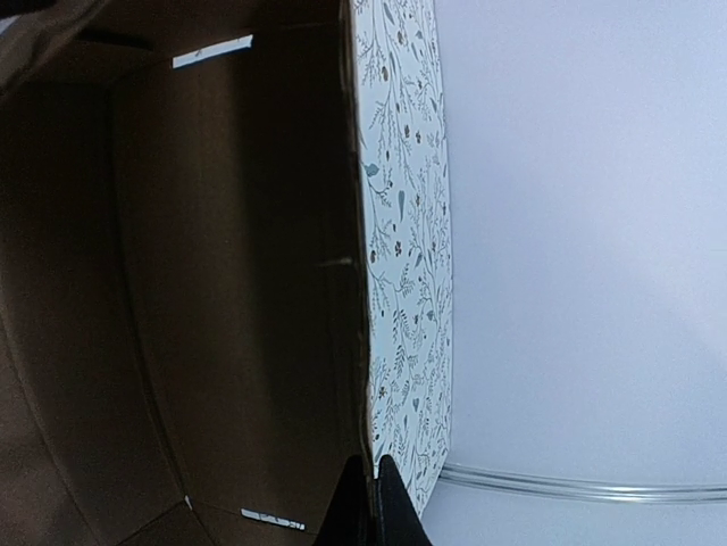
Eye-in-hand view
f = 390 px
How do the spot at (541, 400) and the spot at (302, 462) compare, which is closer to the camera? The spot at (302, 462), by the look of it.
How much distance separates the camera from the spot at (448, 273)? 59.2 centimetres from the camera.
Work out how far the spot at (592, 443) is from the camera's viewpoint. Looks like 59.9 centimetres.
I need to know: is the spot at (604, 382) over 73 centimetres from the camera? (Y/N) N
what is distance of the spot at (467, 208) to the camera It's roughly 57.6 centimetres from the lens.
